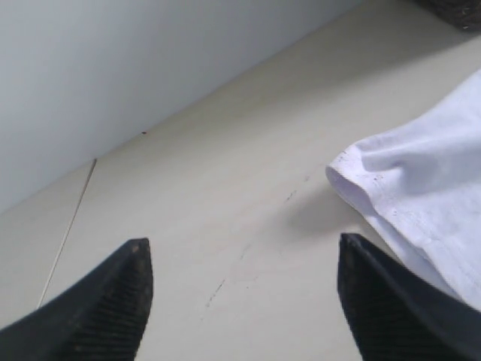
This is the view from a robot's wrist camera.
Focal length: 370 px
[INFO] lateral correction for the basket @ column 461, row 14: right
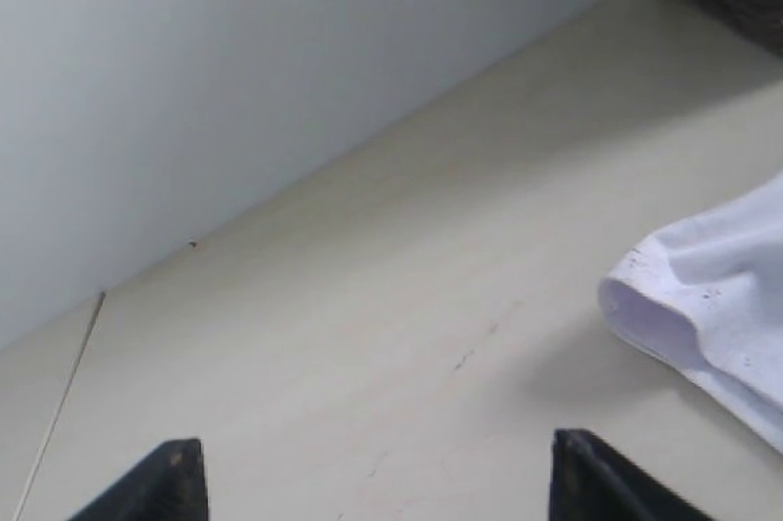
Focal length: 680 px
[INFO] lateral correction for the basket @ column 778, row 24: right
